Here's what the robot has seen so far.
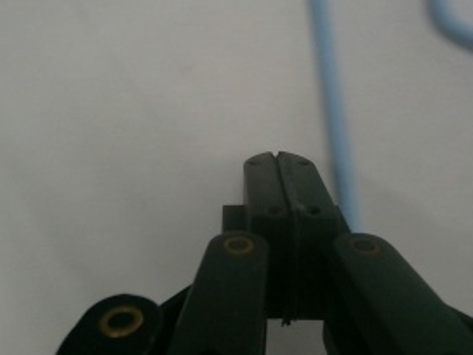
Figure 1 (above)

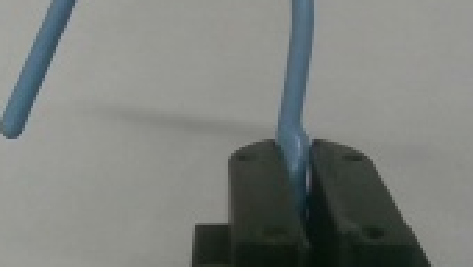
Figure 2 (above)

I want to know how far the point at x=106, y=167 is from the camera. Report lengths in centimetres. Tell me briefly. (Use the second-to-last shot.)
Roughly 12.5 centimetres.
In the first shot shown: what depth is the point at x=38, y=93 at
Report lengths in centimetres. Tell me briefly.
Its depth is about 13.6 centimetres.
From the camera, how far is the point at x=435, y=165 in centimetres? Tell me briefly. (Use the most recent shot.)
I'd say 16.0 centimetres.
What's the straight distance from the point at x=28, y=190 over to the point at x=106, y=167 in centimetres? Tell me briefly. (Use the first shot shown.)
Close to 3.0 centimetres.
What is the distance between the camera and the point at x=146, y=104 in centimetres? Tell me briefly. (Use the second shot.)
18.0 centimetres, roughly.
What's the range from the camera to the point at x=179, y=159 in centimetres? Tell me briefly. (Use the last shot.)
17.2 centimetres from the camera.
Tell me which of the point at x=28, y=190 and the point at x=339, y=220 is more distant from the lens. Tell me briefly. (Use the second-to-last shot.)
The point at x=28, y=190 lies farther out.
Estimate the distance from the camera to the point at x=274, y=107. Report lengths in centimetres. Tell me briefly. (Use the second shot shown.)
17.3 centimetres.
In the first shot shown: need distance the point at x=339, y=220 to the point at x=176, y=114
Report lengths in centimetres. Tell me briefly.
Close to 6.8 centimetres.
